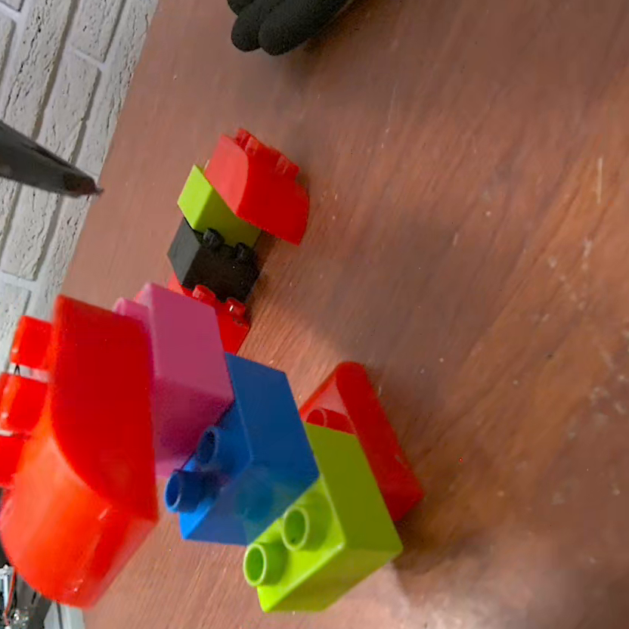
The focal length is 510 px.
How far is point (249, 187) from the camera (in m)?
0.192
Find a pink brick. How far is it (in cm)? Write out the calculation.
Location: (188, 364)
Edges: (158, 286), (199, 445)
Span in pixels = √((199 − 158)² + (445 − 286)²) = 164 px
Physical span ≈ 3.6 cm
Distance = focal length × physical span / span in pixels = 510 × 3.6 / 164 = 11.2 cm
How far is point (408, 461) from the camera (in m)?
0.139
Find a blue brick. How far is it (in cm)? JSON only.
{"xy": [260, 450], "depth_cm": 10.8}
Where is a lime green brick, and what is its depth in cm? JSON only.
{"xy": [329, 536], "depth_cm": 10.9}
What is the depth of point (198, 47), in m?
0.365
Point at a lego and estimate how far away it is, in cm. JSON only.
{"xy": [206, 456], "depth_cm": 11.5}
